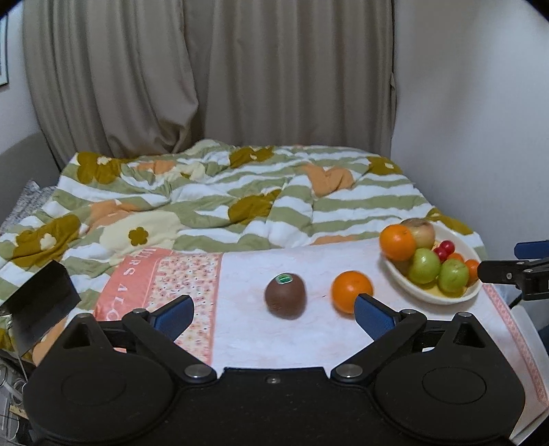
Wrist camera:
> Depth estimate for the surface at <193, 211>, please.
82.6 centimeters
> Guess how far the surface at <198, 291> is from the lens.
36.6 centimeters
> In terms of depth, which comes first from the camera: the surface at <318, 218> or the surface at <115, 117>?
the surface at <318, 218>
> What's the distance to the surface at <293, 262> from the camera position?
41.2 centimeters
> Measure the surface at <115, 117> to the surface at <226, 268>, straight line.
125.6 centimeters
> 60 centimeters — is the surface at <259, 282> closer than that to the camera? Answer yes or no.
yes
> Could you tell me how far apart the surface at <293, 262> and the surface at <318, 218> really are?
45.3 centimeters
